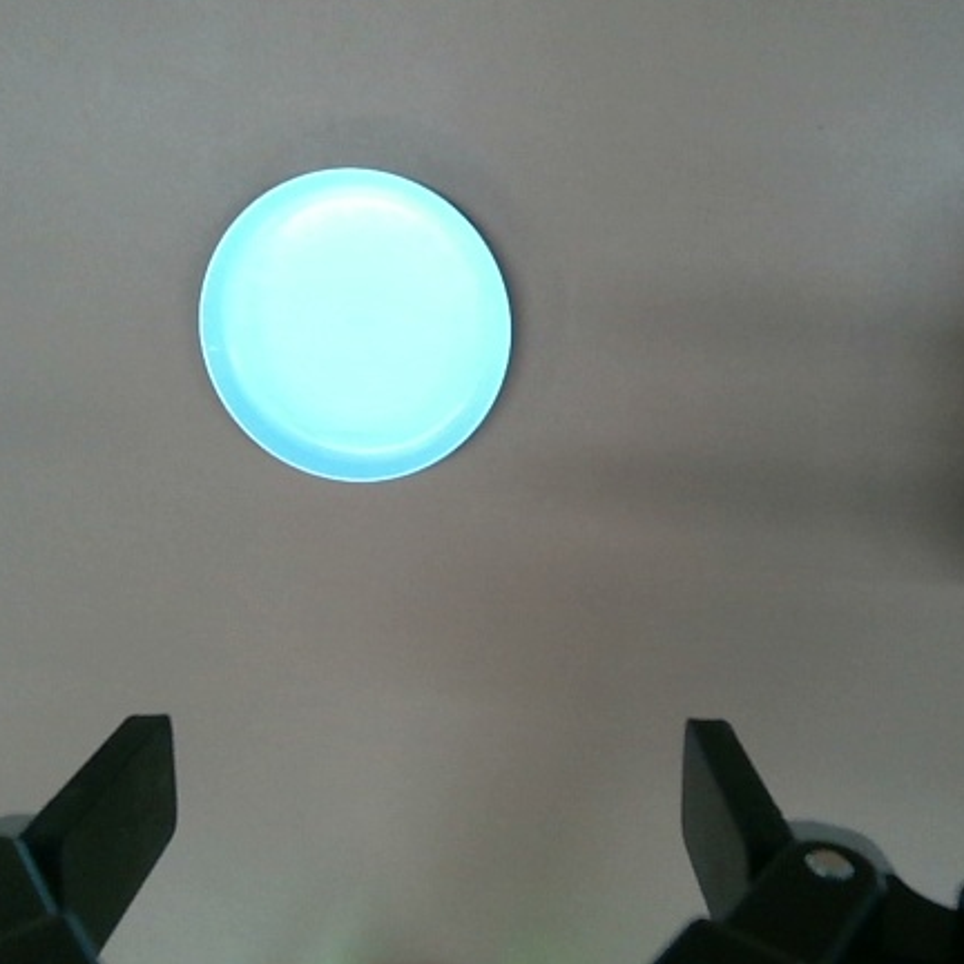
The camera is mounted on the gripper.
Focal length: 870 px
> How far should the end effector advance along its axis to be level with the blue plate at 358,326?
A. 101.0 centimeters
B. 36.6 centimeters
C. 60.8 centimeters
B.
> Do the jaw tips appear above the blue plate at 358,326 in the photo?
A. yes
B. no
B.
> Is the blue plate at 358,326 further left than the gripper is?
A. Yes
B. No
A.
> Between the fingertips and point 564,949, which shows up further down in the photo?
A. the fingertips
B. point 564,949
B.
